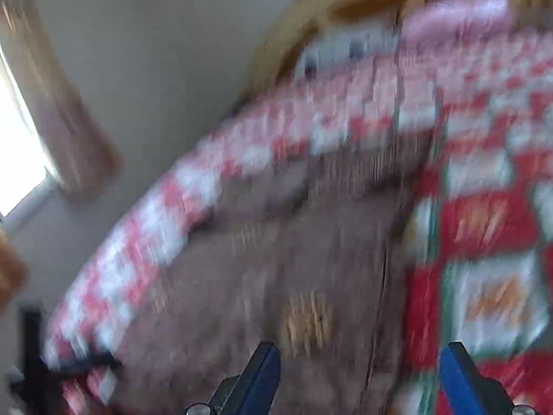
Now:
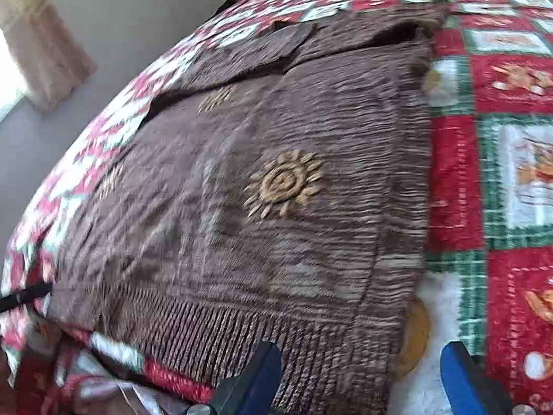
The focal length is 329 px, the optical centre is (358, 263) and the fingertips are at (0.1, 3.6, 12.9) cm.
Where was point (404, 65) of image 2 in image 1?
[388, 222]
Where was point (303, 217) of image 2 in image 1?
[320, 350]
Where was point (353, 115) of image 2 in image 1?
[352, 268]
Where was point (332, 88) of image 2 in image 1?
[336, 240]
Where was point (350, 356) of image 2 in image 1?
out of view
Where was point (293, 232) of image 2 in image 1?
[314, 360]
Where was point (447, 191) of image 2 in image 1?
[416, 328]
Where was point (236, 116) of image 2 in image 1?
[264, 254]
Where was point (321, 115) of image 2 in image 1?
[329, 264]
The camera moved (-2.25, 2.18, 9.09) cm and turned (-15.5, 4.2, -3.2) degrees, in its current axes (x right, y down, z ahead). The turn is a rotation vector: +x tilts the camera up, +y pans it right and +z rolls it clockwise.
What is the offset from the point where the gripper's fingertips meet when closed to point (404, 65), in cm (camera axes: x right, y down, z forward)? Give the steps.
Same point in image 1: (388, 222)
Lens distortion: too large to triangulate
Depth by eye ≈ 22.6 cm
Right of the camera ≈ 3.6 cm
Down from the camera ≈ -15.8 cm
Offset = (right, down, depth) − fingertips = (3.6, -15.8, 22.6) − (0.1, 3.6, 12.9) = (3.5, -19.4, 9.7) cm
Between the fingers? no
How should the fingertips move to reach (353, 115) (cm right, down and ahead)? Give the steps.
Same point in image 1: (352, 268)
Lens distortion: too large to triangulate
Depth by eye ≈ 20.9 cm
Right of the camera ≈ -0.3 cm
Down from the camera ≈ -10.1 cm
Offset = (right, down, depth) − fingertips = (-0.3, -10.1, 20.9) − (0.1, 3.6, 12.9) = (-0.4, -13.7, 8.0) cm
Between the fingers? no
